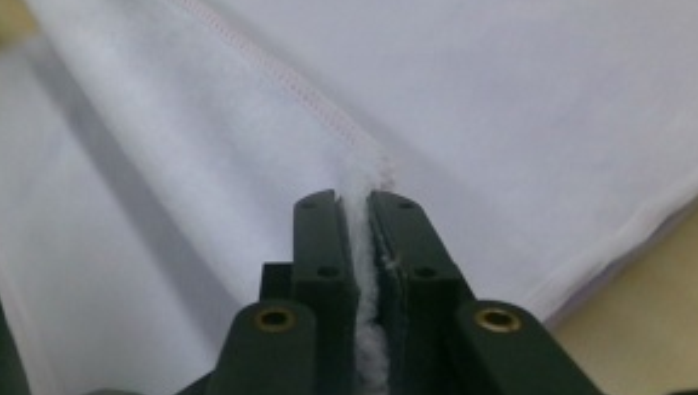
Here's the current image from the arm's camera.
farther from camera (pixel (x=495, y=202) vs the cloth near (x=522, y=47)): cloth near (x=522, y=47)
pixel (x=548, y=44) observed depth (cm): 25
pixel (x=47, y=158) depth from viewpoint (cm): 24
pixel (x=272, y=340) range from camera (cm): 6
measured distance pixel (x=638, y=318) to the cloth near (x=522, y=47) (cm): 13
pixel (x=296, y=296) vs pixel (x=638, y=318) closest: pixel (x=296, y=296)
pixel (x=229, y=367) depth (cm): 6
